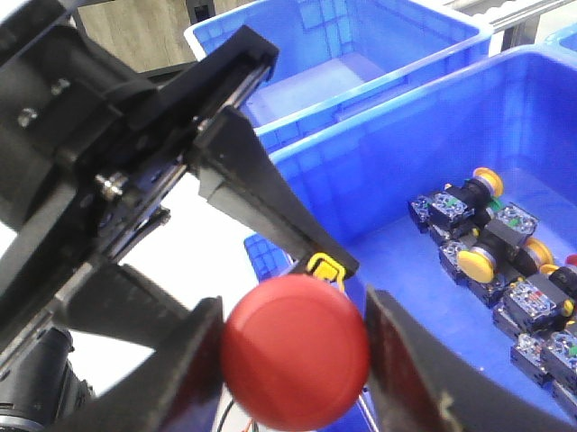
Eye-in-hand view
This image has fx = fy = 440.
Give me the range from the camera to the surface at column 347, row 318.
0.11 metres
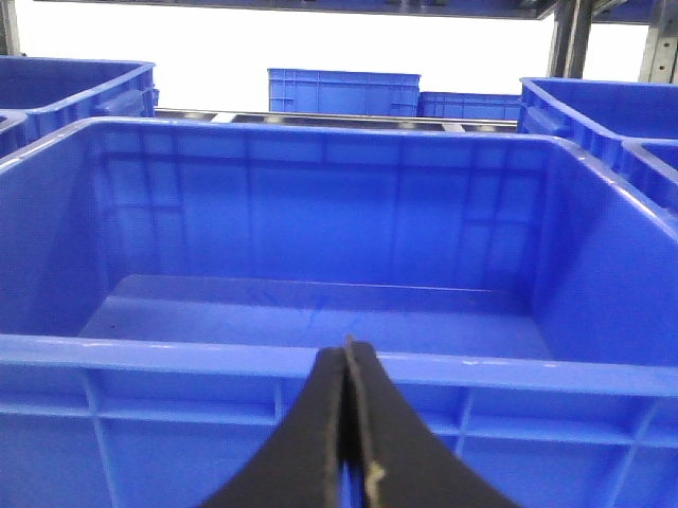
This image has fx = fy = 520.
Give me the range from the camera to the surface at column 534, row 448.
0.20 metres
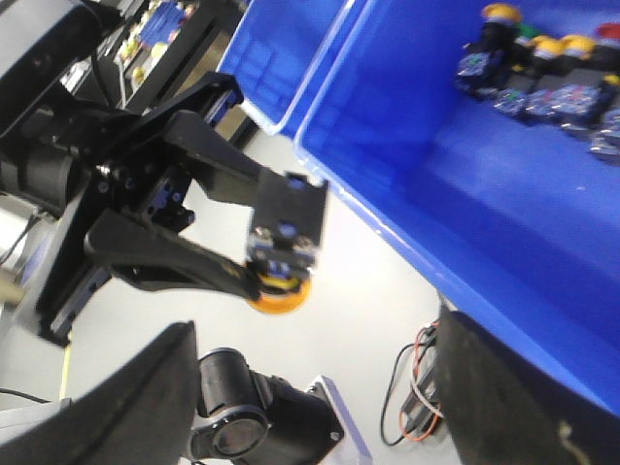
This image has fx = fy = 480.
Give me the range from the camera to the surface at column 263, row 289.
0.21 metres
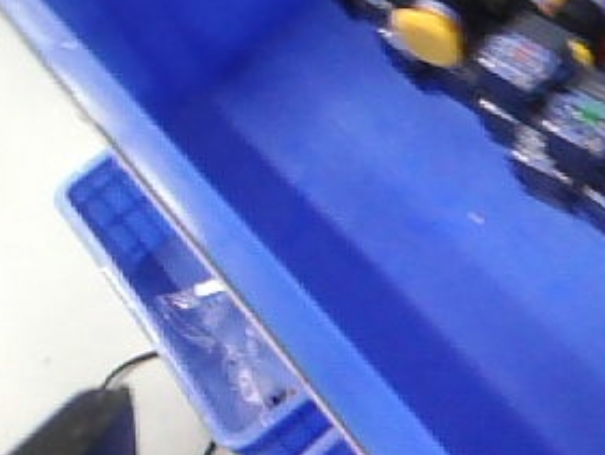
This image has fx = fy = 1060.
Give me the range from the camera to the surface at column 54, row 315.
1.62 metres
